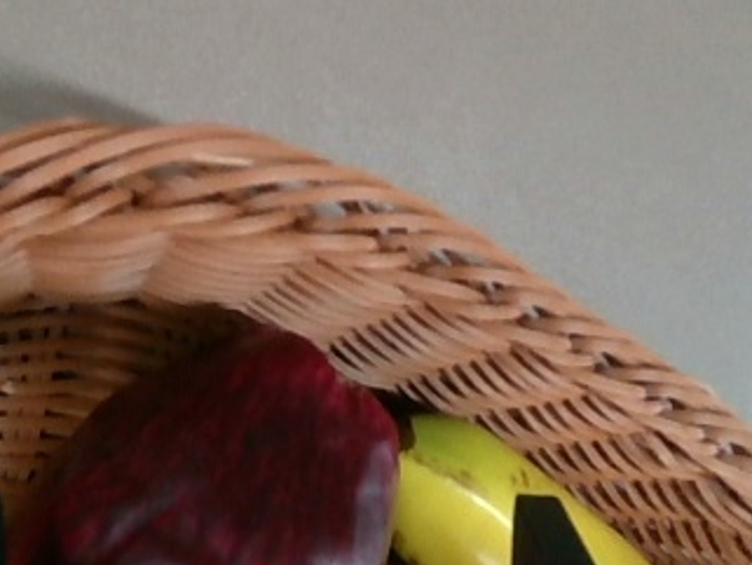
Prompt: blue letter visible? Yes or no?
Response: no

Prompt: Lateral shift needed to align the end effector with the apple at (202, 563)? Roughly is fine. Answer in a sentence. Don't guess: give 'null' if it isn't shown.
Response: Taken left-right from the claw, the apple at (202, 563) is located 1 centimeter to the left.

